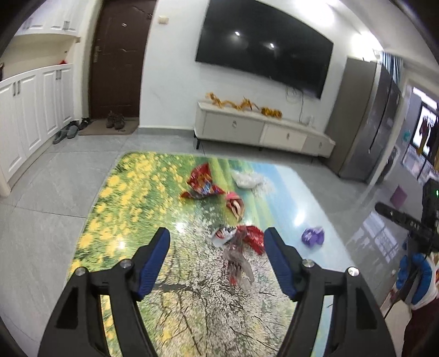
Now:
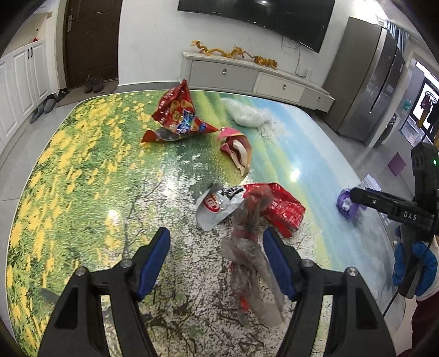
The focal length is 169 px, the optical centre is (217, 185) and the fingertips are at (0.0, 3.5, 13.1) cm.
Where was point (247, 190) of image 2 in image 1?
[238, 228]
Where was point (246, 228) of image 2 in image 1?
[236, 246]
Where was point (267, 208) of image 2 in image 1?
[248, 238]
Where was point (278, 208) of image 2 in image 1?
[255, 239]
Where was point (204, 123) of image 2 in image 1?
[217, 188]
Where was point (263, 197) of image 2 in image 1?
[243, 231]
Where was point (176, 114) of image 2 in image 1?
[201, 181]
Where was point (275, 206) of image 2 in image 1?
[253, 238]
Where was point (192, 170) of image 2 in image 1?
[209, 216]
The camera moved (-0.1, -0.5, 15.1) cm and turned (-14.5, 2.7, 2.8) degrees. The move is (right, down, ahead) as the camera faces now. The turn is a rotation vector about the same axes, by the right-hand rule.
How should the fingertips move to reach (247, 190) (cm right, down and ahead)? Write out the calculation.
Match in image 1: (238, 228)
Lens distortion: too large to triangulate
Estimated depth ~ 14.7 cm
Right of the camera = (x - centre x) * depth / focal length = (247 - 217) * 14.7 / 169 = 2.6 cm
Down from the camera = (y - centre y) * depth / focal length = (190 - 185) * 14.7 / 169 = 0.4 cm
From the fingertips = (right, down, depth) - fingertips = (2.6, 0.4, 14.7) - (0.0, 3.5, 13.1) = (2.6, -3.1, 1.6) cm
If I closed now, would that point be between the fingertips? no
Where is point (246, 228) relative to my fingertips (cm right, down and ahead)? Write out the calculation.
Match in image 1: (236, 246)
Lens distortion: too large to triangulate
Estimated depth ~ 12.9 cm
Right of the camera = (x - centre x) * depth / focal length = (246 - 217) * 12.9 / 169 = 2.2 cm
Down from the camera = (y - centre y) * depth / focal length = (228 - 185) * 12.9 / 169 = 3.3 cm
From the fingertips = (right, down, depth) - fingertips = (2.2, 3.3, 12.9) - (0.0, 3.5, 13.1) = (2.2, -0.2, -0.2) cm
If I closed now, would that point be between the fingertips? maybe
